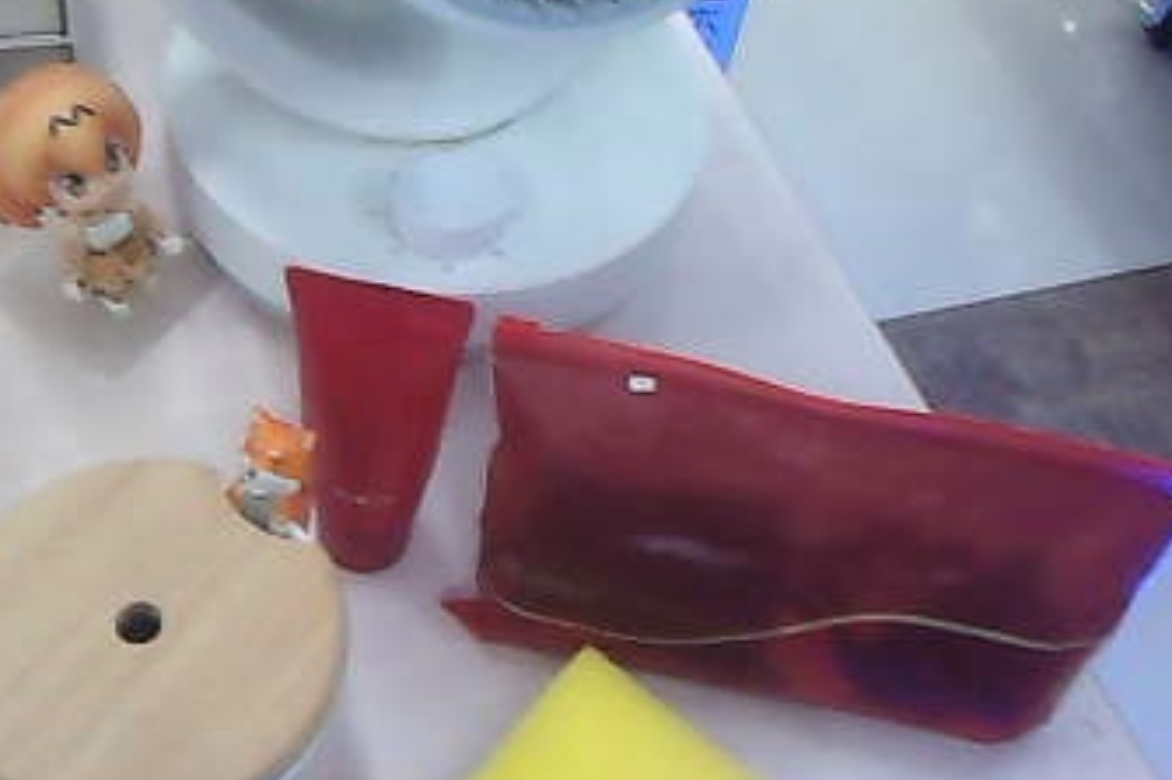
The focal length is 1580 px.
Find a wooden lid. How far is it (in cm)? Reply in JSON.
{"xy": [138, 652], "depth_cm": 40.1}
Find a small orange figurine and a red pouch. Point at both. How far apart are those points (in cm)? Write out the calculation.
Small orange figurine: pixel (57, 127), depth ≈ 50.2 cm
Red pouch: pixel (697, 519), depth ≈ 46.8 cm
Offset in the image plane ≈ 23.0 cm
Depth offset = 50.2 - 46.8 = 3.4 cm
Straight-line distance = sqrt(offset in the image plane^2 + depth offset^2) = sqrt(23.0^2 + 3.4^2) = 23.2 cm
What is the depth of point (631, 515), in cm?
47.0
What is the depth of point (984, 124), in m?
1.847
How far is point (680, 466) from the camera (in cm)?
46.2
